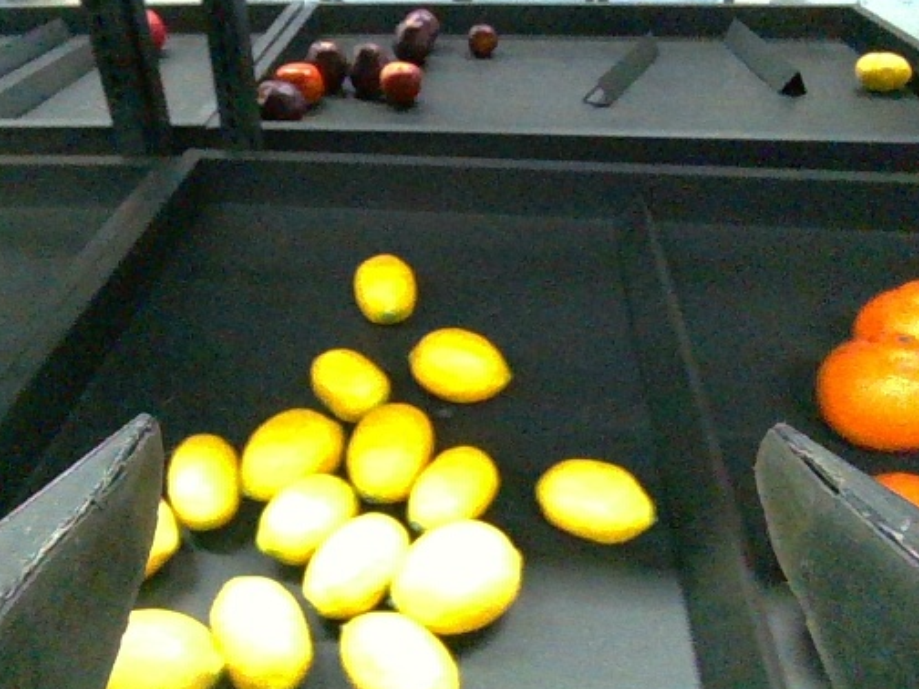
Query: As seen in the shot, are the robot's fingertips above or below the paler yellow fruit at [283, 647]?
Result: above
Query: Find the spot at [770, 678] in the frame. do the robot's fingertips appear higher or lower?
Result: higher
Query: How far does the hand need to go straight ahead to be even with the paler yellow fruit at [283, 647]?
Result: 182 mm
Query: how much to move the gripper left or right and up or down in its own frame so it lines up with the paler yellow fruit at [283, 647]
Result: 76 mm to the left, 325 mm down
